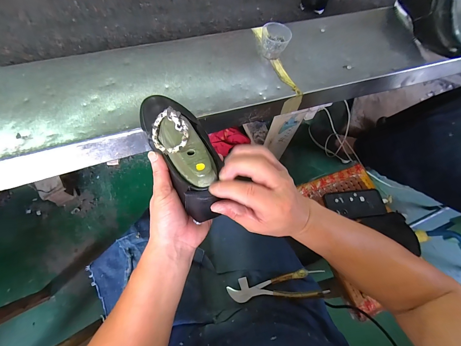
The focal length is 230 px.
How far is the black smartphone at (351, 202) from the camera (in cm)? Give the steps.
Edge pixels: (325, 207), (383, 201)
Actual size across the line of sight ≈ 16.7 cm
Apparent size = sqrt((383 - 325)^2 + (207 - 201)^2) = 58 px
Depth = focal length * actual size / apparent size = 230 * 16.7 / 58 = 66.2 cm
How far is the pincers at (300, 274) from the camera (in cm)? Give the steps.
Edge pixels: (230, 297), (328, 289)
Actual size across the line of sight ≈ 20.1 cm
Apparent size = sqrt((328 - 230)^2 + (297 - 289)^2) = 98 px
Depth = focal length * actual size / apparent size = 230 * 20.1 / 98 = 47.2 cm
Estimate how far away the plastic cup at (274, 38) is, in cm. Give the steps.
Edge pixels: (276, 22), (276, 59)
Actual size across the line of sight ≈ 8.4 cm
Apparent size = 59 - 22 = 37 px
Depth = focal length * actual size / apparent size = 230 * 8.4 / 37 = 52.2 cm
